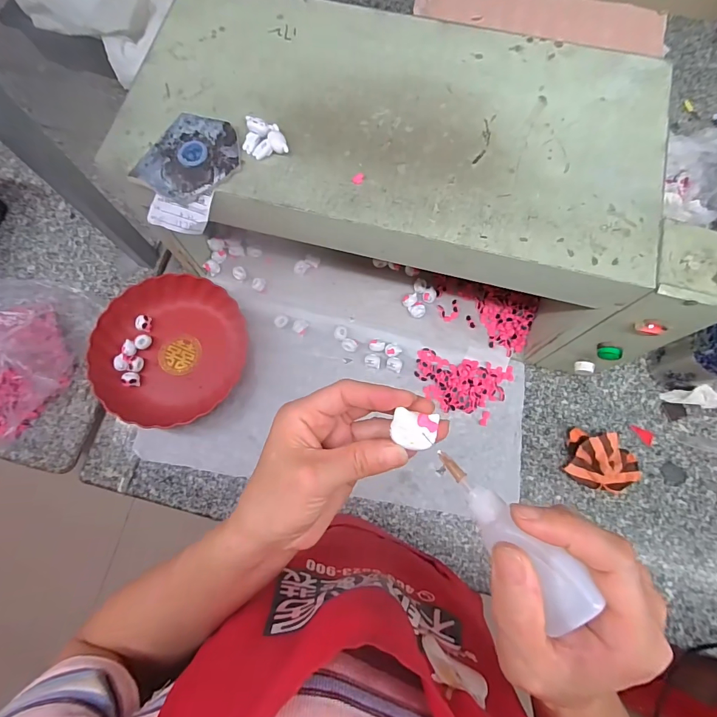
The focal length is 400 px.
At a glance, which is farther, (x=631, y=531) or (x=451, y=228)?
(x=631, y=531)

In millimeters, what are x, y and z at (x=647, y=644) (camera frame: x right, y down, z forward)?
(114, 112, 157)

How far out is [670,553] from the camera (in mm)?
586

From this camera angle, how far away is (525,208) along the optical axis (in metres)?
0.406

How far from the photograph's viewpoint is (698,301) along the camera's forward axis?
0.384 meters

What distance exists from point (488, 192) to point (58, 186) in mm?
524

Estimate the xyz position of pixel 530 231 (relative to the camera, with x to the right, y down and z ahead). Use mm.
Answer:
(172, -127, 400)

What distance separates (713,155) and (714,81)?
0.944ft

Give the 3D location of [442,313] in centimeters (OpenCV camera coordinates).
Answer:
(14.1, -7.5, 66.8)

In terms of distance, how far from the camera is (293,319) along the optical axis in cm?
67.4

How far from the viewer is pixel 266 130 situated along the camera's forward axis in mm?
418

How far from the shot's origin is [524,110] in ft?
1.444

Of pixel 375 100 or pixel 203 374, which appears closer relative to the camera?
pixel 375 100

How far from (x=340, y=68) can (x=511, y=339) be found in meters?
0.446

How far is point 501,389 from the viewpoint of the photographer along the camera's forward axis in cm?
64.8

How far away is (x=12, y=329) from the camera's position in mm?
590

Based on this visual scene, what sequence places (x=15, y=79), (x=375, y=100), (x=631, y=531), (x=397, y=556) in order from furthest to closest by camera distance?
1. (x=15, y=79)
2. (x=631, y=531)
3. (x=375, y=100)
4. (x=397, y=556)

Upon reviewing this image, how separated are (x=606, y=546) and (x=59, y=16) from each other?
3.249ft

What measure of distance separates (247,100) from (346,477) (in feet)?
1.418

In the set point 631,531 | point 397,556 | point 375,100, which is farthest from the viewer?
point 631,531

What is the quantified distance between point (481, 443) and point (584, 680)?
0.473 metres

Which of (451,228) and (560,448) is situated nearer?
(451,228)

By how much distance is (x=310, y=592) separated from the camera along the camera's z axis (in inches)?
12.03
